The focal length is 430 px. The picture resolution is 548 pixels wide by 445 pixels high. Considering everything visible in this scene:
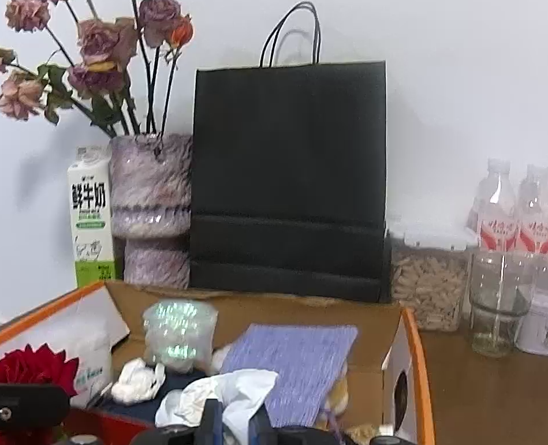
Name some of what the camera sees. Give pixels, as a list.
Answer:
- crumpled white tissue (226, 398)

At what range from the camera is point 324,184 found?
1.698ft

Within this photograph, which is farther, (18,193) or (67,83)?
(18,193)

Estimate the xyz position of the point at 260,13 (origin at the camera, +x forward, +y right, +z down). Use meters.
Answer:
(0.616, -0.014, -0.330)

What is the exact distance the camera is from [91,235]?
639 mm

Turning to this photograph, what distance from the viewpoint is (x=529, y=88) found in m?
0.526

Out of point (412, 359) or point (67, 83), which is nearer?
point (412, 359)

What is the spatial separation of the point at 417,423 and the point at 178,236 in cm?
46.3

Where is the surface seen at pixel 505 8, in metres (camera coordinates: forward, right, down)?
(0.516, 0.344, -0.335)

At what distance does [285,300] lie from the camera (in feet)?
1.343

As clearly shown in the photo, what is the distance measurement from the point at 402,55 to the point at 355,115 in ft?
0.559

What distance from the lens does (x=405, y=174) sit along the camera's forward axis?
59.9 centimetres

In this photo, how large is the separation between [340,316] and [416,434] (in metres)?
0.193

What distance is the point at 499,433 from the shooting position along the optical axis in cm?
29.2

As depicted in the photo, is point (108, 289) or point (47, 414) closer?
point (47, 414)

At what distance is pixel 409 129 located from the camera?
58.8 cm

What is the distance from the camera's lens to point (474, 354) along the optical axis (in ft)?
1.467

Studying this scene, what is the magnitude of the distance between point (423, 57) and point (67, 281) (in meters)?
0.760
